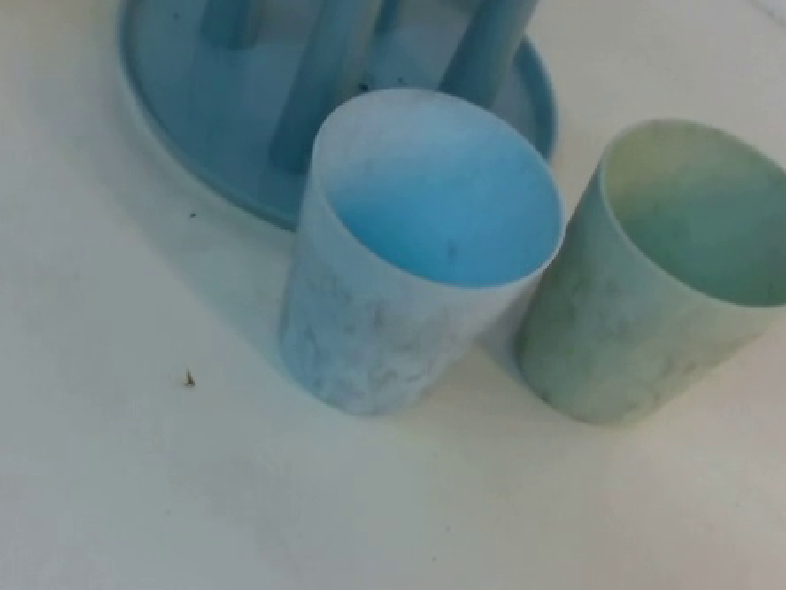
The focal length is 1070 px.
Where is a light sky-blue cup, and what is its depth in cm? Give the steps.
Pixel: (429, 224)
Edge pixels: (394, 410), (456, 99)
Span in pixels = √((456 - 394)² + (410 - 99)²) = 317 px
Actual span ≈ 10.2 cm
Distance = focal length × actual span / span in pixels = 1070 × 10.2 / 317 = 34.4 cm
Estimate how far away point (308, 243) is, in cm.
32.0
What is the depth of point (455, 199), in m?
0.357
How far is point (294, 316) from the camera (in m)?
0.353
